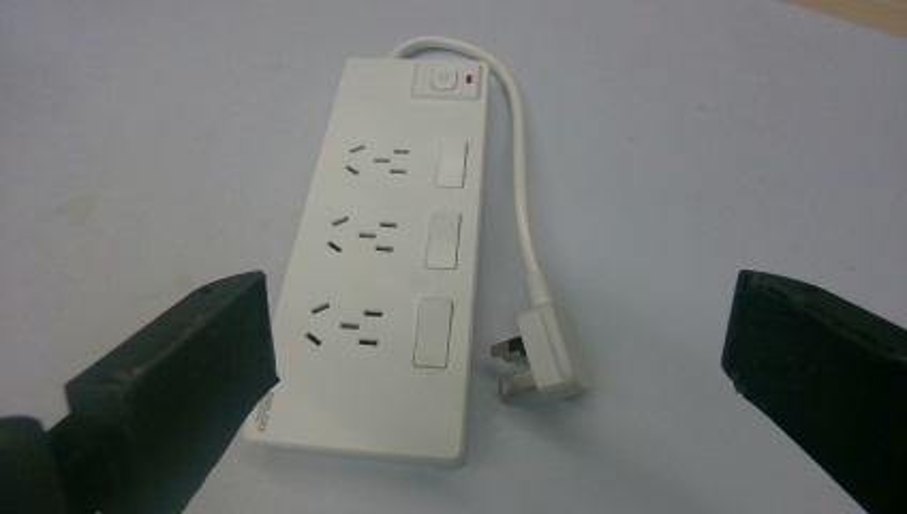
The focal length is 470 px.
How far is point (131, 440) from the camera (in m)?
0.057
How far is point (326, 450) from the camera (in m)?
0.178
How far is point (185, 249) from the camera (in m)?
0.247
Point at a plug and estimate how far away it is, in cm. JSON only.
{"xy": [546, 348], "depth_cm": 18.2}
